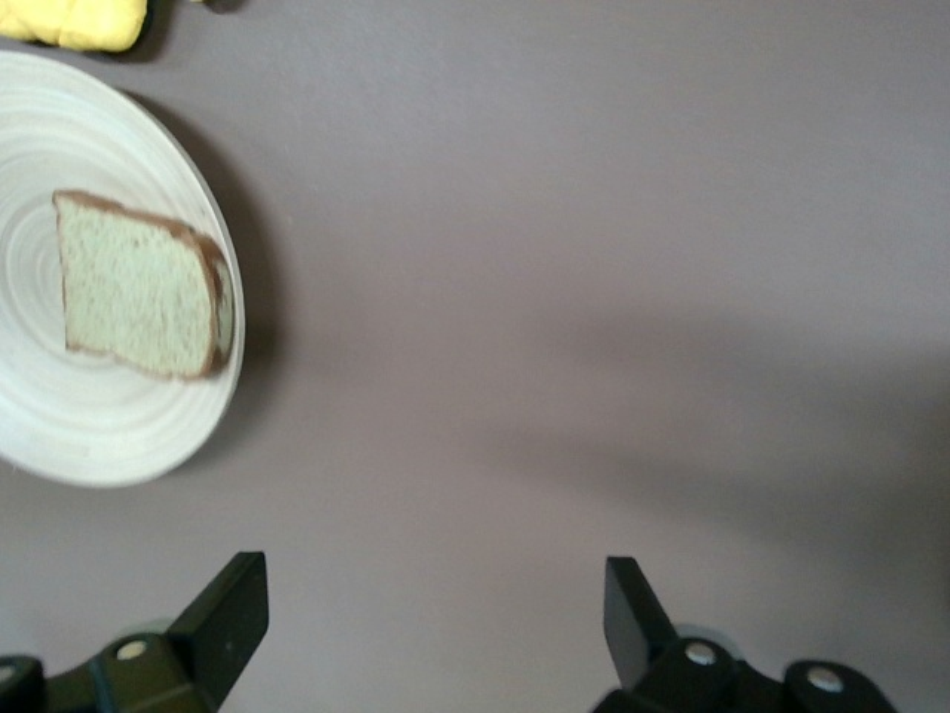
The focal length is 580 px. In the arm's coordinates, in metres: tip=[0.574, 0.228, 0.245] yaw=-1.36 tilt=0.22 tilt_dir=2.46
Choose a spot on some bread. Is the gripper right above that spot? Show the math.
Bread: at (146, 281)
Where the gripper would land: (519, 357)
Error right in the picture ≈ -0.251 m
Error up in the picture ≈ 0.055 m
Picture right, in the arm's axes = (cos(yaw), sin(yaw)) = (cos(-1.36), sin(-1.36)) = (0.209, -0.978)
Picture up, in the arm's axes = (-sin(yaw), cos(yaw)) = (0.978, 0.209)
Move = error right × picture right + error up × picture up = -0.251 × (0.209, -0.978) + 0.055 × (0.978, 0.209) = (0.001, 0.257) m
Goal = tip + move = (0.574, 0.228) + (0.001, 0.257) = (0.575, 0.485) m
Length of the move = √(0.001² + 0.257²) = 0.257 m
Lined up (within 0.02 m)? 0.257 ≥ 0.02, so no
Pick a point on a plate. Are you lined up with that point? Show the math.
Plate: at (83, 419)
Where the gripper would land: (519, 357)
Error right in the picture ≈ -0.344 m
Error up in the picture ≈ -0.057 m
Picture right, in the arm's axes = (cos(yaw), sin(yaw)) = (cos(-1.36), sin(-1.36)) = (0.209, -0.978)
Picture up, in the arm's axes = (-sin(yaw), cos(yaw)) = (0.978, 0.209)
Move = error right × picture right + error up × picture up = -0.344 × (0.209, -0.978) + (-0.057) × (0.978, 0.209) = (-0.128, 0.325) m
Goal = tip + move = (0.574, 0.228) + (-0.128, 0.325) = (0.446, 0.553) m
Length of the move = √((-0.128)² + 0.325²) = 0.349 m
Lined up (within 0.02 m)? 0.349 ≥ 0.02, so no
